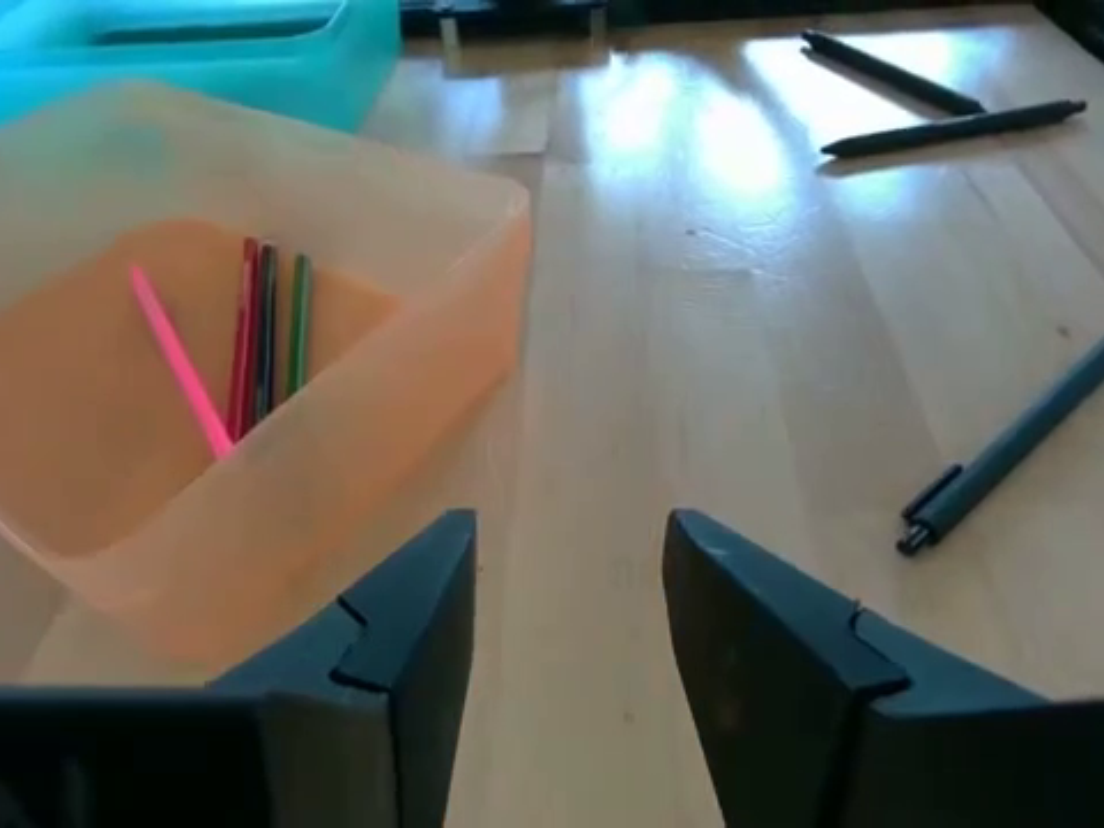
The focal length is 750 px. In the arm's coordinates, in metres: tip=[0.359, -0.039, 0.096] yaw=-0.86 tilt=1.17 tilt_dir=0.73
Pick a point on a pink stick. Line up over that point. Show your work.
Pink stick: at (180, 364)
Going straight down, the gripper lands at: (576, 816)
Gap right in the picture ≈ -0.152 m
Gap up in the picture ≈ 0.174 m
Picture right, in the arm's axes = (cos(yaw), sin(yaw)) = (cos(-0.86), sin(-0.86)) = (0.652, -0.758)
Picture up, in the arm's axes = (-sin(yaw), cos(yaw)) = (0.758, 0.652)
Move = gap right × picture right + gap up × picture up = -0.152 × (0.652, -0.758) + 0.174 × (0.758, 0.652) = (0.033, 0.229) m
Goal = tip + move = (0.359, -0.039) + (0.033, 0.229) = (0.392, 0.190) m
Distance to move = √(0.033² + 0.229²) = 0.231 m
Lined up already (within 0.02 m)? 0.231 ≥ 0.02, so no
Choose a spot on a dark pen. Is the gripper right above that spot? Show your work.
Dark pen: at (1020, 438)
Going straight down, the gripper lands at: (576, 816)
Gap right in the picture ≈ 0.152 m
Gap up in the picture ≈ 0.106 m
Picture right, in the arm's axes = (cos(yaw), sin(yaw)) = (cos(-0.86), sin(-0.86)) = (0.652, -0.758)
Picture up, in the arm's axes = (-sin(yaw), cos(yaw)) = (0.758, 0.652)
Move = gap right × picture right + gap up × picture up = 0.152 × (0.652, -0.758) + 0.106 × (0.758, 0.652) = (0.179, -0.046) m
Goal = tip + move = (0.359, -0.039) + (0.179, -0.046) = (0.538, -0.085) m
Distance to move = √(0.179² + (-0.046)²) = 0.185 m
Lined up (within 0.02 m)? 0.185 ≥ 0.02, so no
